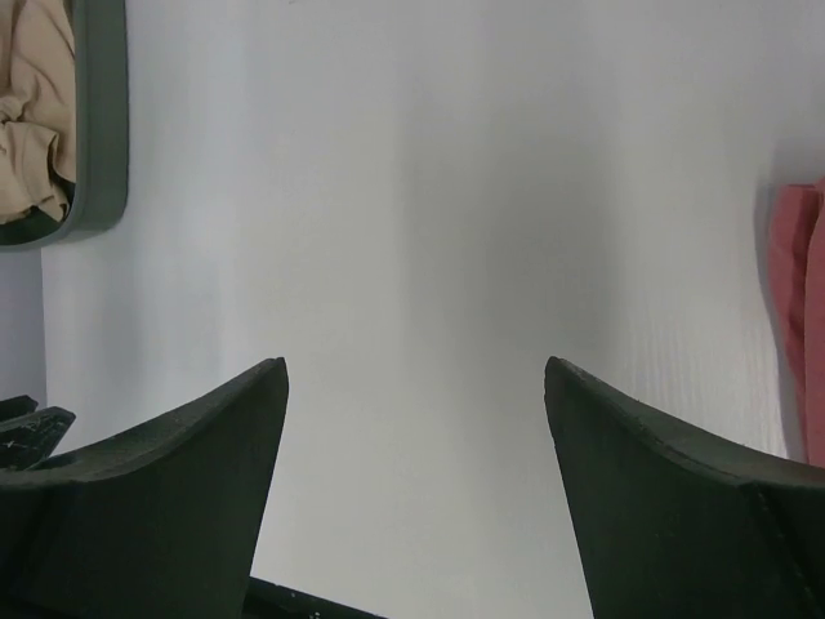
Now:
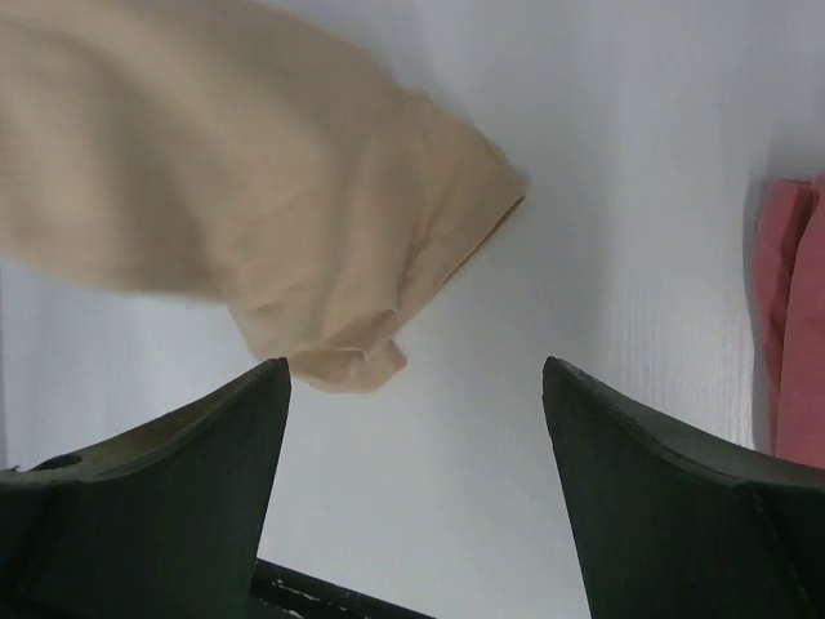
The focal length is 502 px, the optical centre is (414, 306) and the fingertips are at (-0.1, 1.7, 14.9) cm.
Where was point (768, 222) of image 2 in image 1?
[778, 226]
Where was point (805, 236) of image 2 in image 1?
[813, 237]
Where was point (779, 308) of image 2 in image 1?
[796, 310]
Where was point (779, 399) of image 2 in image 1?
[805, 399]
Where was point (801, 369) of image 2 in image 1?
[822, 368]
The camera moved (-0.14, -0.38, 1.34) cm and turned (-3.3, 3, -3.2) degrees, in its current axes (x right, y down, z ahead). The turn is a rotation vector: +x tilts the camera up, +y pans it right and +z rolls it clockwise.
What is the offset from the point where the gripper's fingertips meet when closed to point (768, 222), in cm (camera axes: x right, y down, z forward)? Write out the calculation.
In image 1: (778, 226)
Lens distortion: small
Without the rotation = (778, 226) rotated by (3.3, -3, 3.2) degrees = (747, 219)
Parallax in x = 747 - 768 = -21 px
Pixels from centre = 747 - 414 = 333 px
Depth = (focal length * move right - pixels from centre * move ahead) / parallax = (502 * (-0.14) - 333 * 1.34) / (-21) = (-70.28 - 446.22) / (-21) = -516.5 / (-21) = 24.6 cm
Right of the camera: about 17.8 cm
Down from the camera: about -4.2 cm
From the fingertips = (right, down, depth) - fingertips = (17.8, -4.2, 24.6) - (-0.1, 1.7, 14.9) = (17.9, -5.9, 9.7) cm
Would the fingertips close on that exact spot? no
